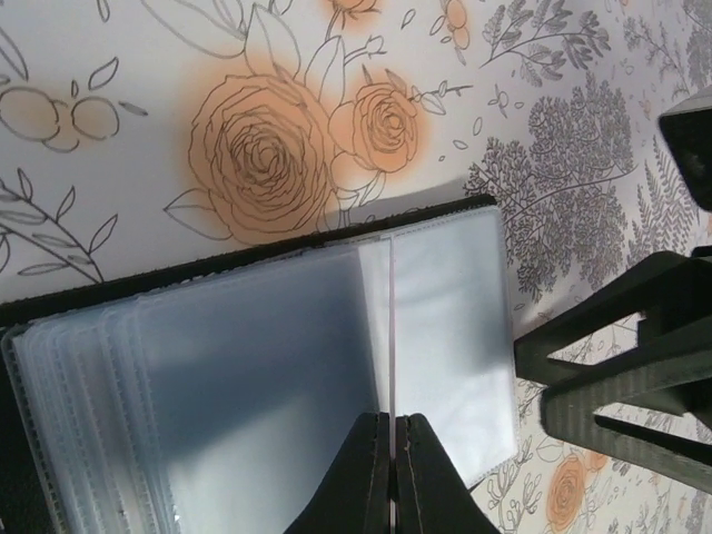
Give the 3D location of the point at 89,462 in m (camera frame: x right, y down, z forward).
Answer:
(-0.049, 0.036, 0.091)

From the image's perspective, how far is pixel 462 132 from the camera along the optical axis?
0.541ft

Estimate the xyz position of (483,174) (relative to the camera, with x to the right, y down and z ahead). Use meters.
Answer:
(0.047, -0.034, 0.174)

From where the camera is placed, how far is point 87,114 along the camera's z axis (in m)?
0.095

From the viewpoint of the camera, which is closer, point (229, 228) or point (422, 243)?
point (229, 228)

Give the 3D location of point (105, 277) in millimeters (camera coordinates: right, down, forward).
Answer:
(-50, 2, 99)

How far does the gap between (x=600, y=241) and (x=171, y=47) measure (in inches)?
8.46

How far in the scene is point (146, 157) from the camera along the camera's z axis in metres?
0.102

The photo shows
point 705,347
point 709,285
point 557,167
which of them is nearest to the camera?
point 705,347

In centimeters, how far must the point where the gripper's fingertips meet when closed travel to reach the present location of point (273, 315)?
3.9

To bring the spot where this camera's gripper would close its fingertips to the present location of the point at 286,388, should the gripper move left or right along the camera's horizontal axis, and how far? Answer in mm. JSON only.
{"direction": "left", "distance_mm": 24}

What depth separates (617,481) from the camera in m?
0.274

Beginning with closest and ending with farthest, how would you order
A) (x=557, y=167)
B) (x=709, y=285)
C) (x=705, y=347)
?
(x=705, y=347) < (x=709, y=285) < (x=557, y=167)

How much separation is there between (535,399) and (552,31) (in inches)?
6.24

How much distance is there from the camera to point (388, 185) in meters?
0.145

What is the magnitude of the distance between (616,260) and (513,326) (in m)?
0.102

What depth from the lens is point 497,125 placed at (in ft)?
0.583

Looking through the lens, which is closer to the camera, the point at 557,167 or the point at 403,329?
the point at 403,329

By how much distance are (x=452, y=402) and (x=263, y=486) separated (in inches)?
2.70

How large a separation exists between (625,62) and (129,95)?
25.0 centimetres

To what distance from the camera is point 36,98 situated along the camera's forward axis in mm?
90

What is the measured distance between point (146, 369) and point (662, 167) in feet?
1.032

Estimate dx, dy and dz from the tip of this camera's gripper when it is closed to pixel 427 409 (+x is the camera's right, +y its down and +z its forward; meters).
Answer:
(0.015, 0.011, 0.055)

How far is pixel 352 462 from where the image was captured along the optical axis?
0.071 metres

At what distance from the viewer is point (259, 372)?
0.111m

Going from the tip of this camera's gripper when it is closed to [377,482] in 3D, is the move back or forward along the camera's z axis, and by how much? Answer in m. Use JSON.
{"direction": "back", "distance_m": 0.026}

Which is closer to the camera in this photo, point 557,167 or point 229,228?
point 229,228
